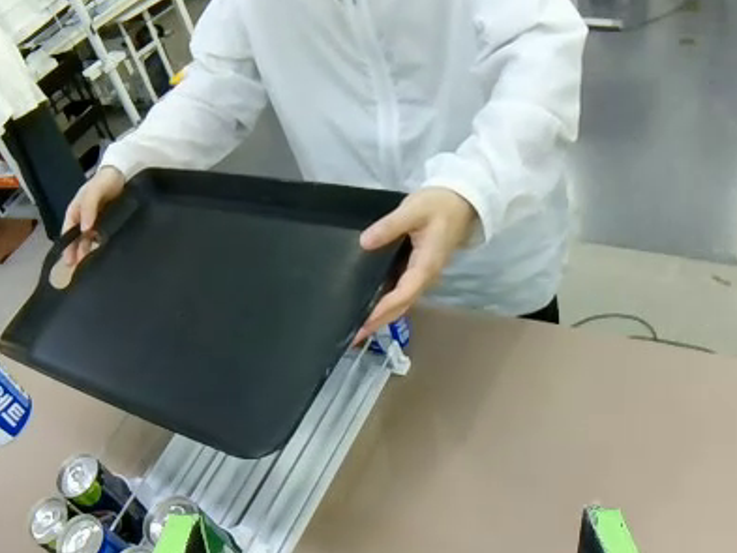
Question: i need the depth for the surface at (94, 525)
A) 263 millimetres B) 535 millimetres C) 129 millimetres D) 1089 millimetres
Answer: B) 535 millimetres

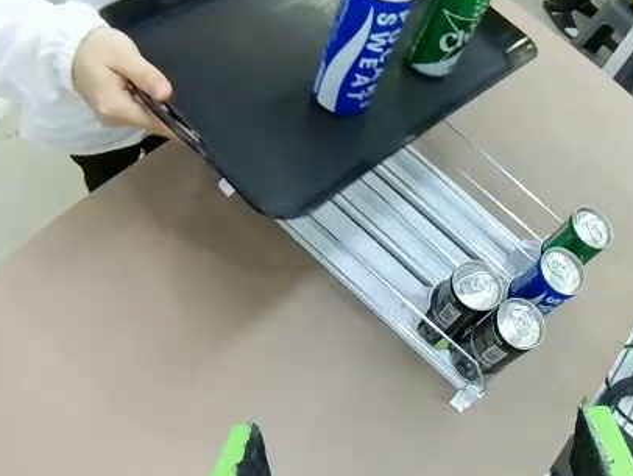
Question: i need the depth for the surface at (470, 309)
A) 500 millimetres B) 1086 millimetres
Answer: A) 500 millimetres

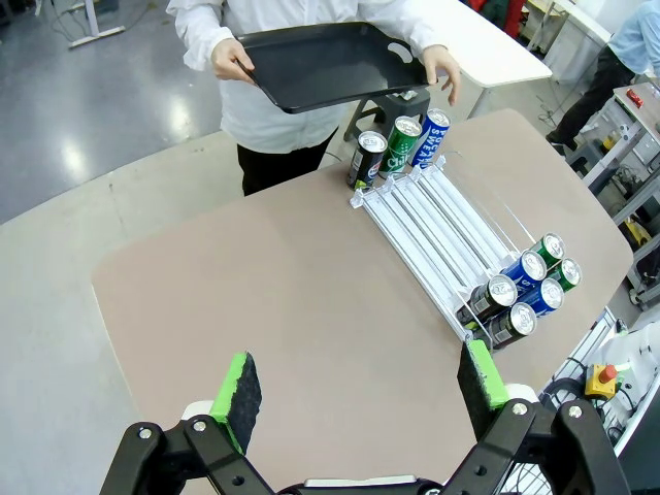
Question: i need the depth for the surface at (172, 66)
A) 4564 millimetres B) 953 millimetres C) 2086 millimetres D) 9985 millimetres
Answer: C) 2086 millimetres

